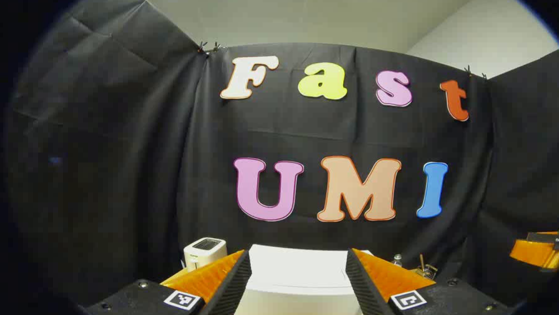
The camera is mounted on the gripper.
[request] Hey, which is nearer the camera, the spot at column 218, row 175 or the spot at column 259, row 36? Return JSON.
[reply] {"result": "spot at column 218, row 175"}
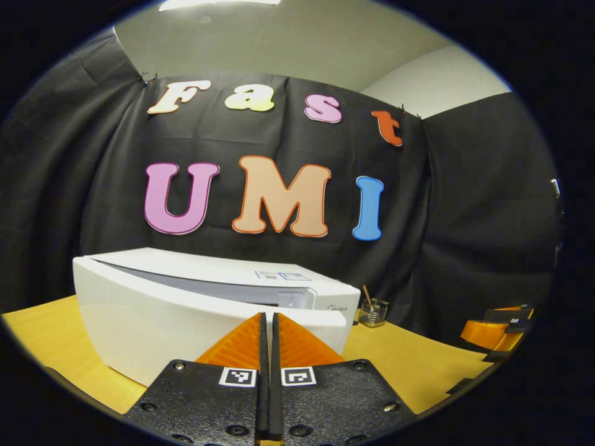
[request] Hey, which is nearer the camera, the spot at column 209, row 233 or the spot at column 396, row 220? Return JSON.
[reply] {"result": "spot at column 209, row 233"}
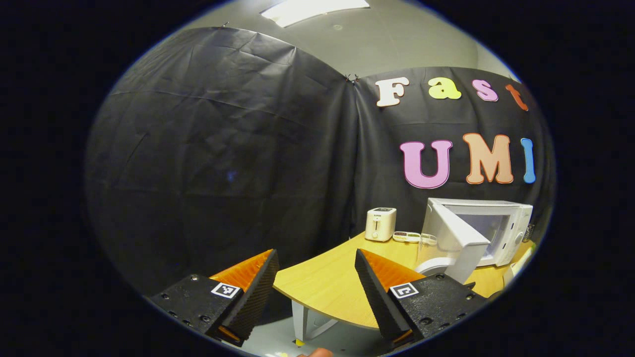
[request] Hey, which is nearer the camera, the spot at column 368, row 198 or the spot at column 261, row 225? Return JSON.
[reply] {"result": "spot at column 261, row 225"}
